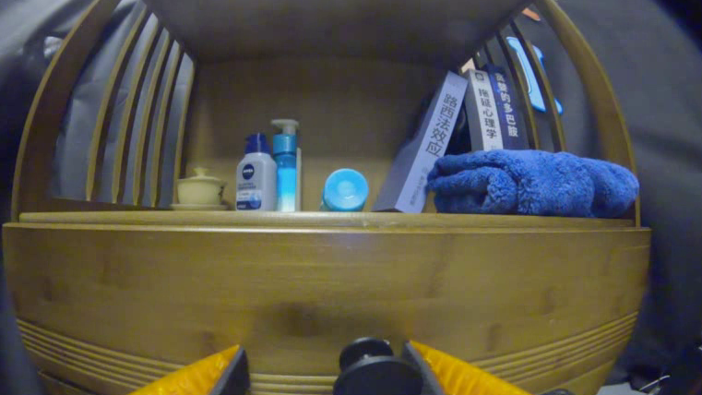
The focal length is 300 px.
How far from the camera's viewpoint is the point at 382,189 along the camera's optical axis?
509 mm

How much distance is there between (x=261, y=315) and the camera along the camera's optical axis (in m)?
0.134

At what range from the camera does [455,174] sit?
282 millimetres

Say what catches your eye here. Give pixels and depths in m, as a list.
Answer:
- round dark knob [374, 385]: 0.100 m
- folded blue towel [531, 183]: 0.179 m
- blue round jar [345, 190]: 0.217 m
- small lidded cup [201, 187]: 0.394 m

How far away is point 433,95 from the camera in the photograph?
1.477 feet

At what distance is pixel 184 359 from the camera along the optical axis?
12.5cm

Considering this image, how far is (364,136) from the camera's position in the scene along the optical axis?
0.543 metres

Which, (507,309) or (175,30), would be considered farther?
(175,30)

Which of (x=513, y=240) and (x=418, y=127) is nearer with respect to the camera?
(x=513, y=240)

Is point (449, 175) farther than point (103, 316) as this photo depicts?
Yes

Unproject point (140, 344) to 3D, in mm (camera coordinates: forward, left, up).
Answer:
(122, 120, -93)

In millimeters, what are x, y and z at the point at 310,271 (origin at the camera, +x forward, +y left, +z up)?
(140, 19, -41)

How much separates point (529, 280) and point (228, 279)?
6.71 inches

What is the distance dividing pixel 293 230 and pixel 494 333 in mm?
135

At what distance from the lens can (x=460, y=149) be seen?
446 mm

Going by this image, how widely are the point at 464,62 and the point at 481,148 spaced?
30.3 cm

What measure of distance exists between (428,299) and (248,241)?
97mm

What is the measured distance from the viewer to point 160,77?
36.3 cm
